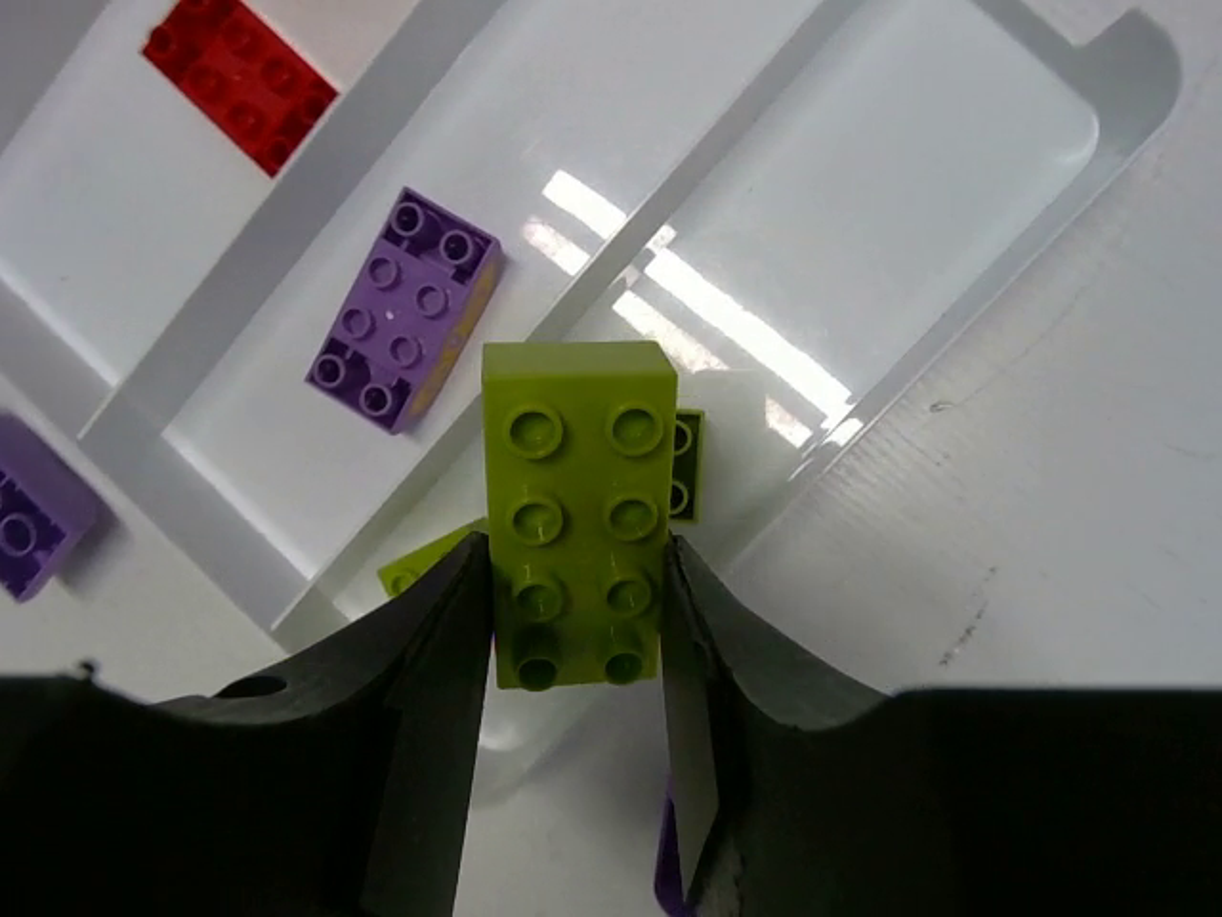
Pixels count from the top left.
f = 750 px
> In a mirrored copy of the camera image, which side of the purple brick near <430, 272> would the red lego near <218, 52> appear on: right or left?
right
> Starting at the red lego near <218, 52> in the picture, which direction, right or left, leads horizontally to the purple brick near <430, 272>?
right
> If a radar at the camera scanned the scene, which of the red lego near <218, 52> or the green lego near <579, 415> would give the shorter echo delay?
the green lego
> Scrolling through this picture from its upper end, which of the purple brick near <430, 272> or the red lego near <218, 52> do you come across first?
the red lego
